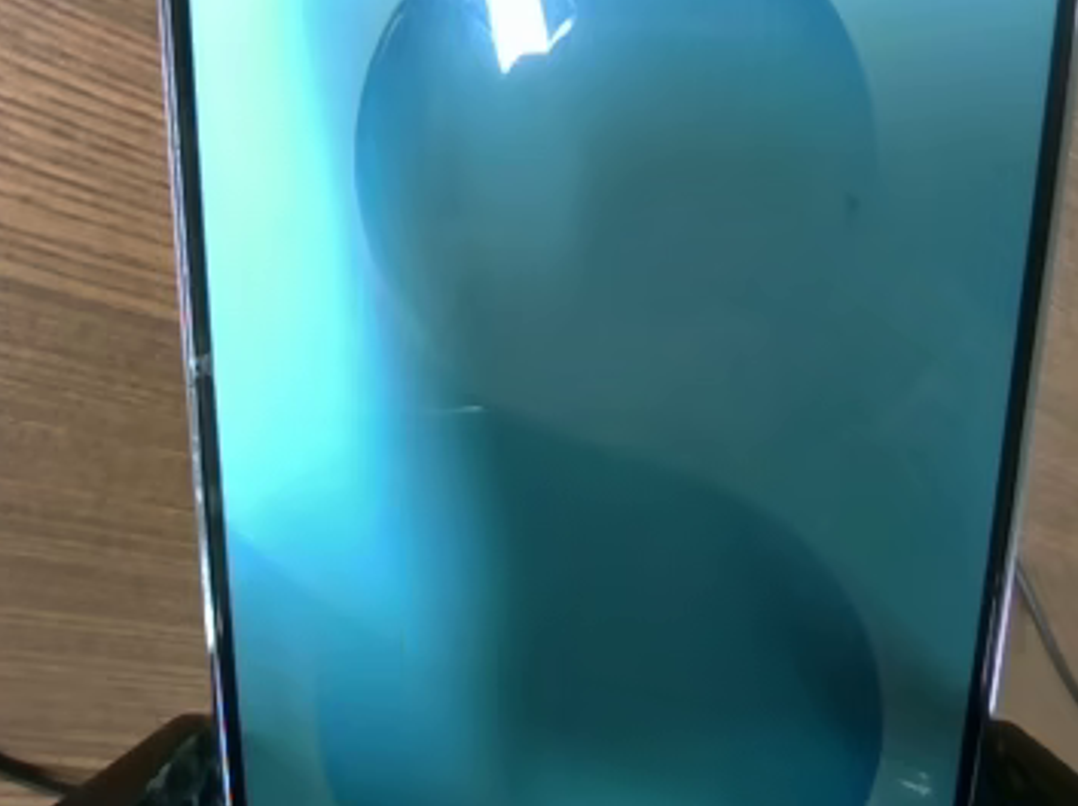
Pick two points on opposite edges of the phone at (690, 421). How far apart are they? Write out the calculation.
Real size ≈ 6.8 cm
Opposite edges: (193, 421), (1024, 421)
Size in pixels = 1024 - 193 = 831 px
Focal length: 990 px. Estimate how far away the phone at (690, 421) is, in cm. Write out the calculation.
Depth = focal length * real size / size in pixels = 990 * 6.8 / 831 = 8.1 cm
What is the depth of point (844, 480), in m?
0.082
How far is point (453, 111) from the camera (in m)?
0.073
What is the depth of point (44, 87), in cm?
17.4
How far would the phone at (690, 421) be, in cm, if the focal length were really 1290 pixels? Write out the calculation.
Depth = focal length * real size / size in pixels = 1290 * 6.8 / 831 = 10.6 cm
